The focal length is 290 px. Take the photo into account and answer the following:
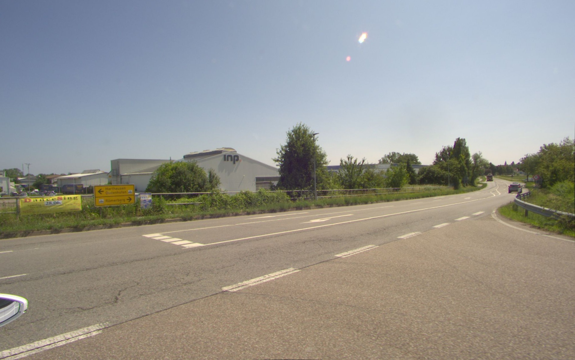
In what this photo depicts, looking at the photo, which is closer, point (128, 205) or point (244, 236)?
point (244, 236)

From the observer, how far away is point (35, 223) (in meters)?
10.8

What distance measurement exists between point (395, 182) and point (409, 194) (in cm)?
261

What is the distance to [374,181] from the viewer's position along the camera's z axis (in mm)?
37574

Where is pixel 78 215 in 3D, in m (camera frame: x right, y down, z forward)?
(-9.89, 1.36, 13.85)

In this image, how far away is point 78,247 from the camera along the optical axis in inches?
298

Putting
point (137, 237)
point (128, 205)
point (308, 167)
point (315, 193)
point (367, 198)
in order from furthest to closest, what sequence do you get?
point (367, 198) → point (308, 167) → point (315, 193) → point (128, 205) → point (137, 237)

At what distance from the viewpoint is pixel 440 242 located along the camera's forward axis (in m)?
7.92

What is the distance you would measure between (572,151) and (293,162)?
46233 millimetres

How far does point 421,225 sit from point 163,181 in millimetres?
24069

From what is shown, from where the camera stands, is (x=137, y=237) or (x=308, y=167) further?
(x=308, y=167)

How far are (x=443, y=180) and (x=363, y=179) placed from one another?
40817 mm

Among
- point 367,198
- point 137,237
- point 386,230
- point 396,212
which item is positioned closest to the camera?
point 137,237

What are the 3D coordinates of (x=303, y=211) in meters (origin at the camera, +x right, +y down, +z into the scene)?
(1.03, 1.64, 19.22)

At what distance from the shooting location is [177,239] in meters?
8.59

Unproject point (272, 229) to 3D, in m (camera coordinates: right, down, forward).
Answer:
(-0.55, 1.52, 10.70)

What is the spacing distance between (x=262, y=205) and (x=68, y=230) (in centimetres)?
1210

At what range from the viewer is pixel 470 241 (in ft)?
26.4

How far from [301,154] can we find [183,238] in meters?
18.2

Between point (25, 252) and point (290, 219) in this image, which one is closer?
point (25, 252)

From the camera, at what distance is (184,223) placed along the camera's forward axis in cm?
1327

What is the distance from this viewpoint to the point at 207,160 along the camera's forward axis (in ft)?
180

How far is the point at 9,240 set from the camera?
29.8ft
